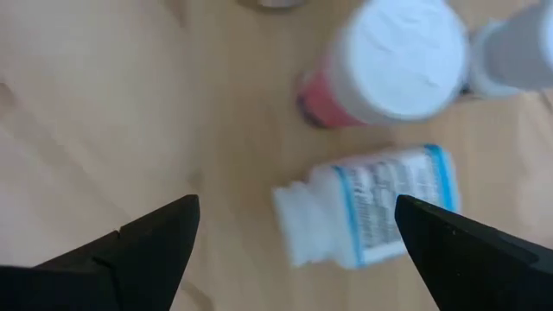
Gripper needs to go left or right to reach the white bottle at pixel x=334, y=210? right
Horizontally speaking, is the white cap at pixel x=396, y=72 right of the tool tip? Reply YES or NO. YES
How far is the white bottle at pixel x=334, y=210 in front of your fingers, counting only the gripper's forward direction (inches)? ~0.4 in
